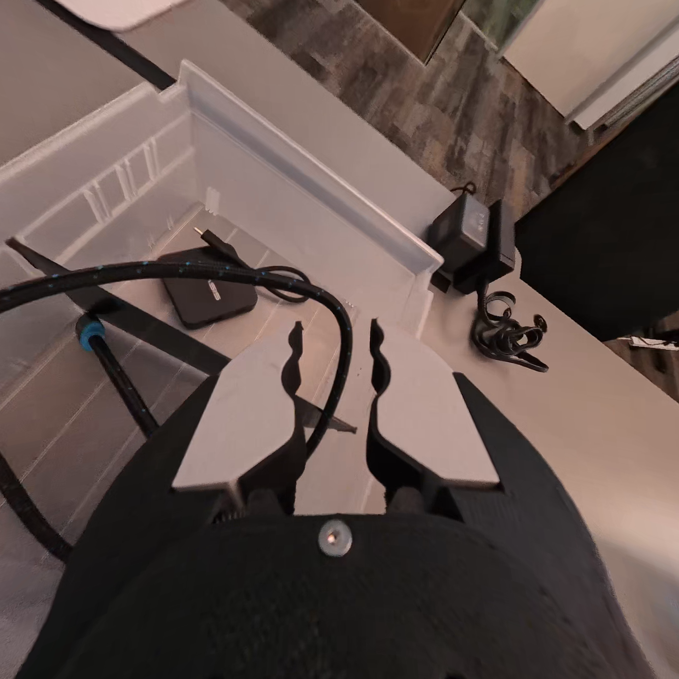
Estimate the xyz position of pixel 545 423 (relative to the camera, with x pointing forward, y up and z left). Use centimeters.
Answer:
(40.7, -11.9, -29.4)

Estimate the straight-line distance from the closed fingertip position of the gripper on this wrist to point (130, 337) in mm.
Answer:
163

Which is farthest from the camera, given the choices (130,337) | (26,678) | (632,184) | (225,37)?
(632,184)

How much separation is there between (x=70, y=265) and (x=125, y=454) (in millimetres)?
122

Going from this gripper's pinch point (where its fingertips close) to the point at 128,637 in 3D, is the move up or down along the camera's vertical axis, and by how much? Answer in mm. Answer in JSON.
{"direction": "down", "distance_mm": 49}

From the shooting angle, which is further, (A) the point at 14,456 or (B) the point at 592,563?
(A) the point at 14,456

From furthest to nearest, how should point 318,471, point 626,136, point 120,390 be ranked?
point 626,136
point 318,471
point 120,390

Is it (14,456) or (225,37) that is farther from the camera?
(225,37)

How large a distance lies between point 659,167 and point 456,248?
432 millimetres

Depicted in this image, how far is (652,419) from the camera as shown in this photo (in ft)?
1.792

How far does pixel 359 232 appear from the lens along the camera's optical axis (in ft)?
0.743

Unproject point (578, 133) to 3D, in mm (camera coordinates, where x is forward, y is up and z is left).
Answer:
(2980, 2151, -2503)

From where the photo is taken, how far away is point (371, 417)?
78 mm

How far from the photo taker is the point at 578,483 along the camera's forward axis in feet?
1.321

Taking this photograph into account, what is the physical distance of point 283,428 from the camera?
75 mm

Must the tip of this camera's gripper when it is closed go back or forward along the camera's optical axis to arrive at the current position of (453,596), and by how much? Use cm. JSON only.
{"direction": "back", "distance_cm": 10.2}

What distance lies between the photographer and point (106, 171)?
6.24 inches

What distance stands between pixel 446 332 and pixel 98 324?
0.327 meters

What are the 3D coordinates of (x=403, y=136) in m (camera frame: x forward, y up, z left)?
(1.667, 1.189, -0.374)

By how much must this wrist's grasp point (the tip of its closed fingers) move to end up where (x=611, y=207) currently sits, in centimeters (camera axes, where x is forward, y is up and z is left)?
(36.3, 22.9, -48.7)

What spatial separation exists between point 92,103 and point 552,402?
637mm

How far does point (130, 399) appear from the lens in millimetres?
155

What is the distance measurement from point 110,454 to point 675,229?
2.879 ft

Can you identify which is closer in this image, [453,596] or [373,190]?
[453,596]

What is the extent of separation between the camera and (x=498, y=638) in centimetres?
4.0

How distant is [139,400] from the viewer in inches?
6.18

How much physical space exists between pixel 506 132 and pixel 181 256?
297.2 centimetres
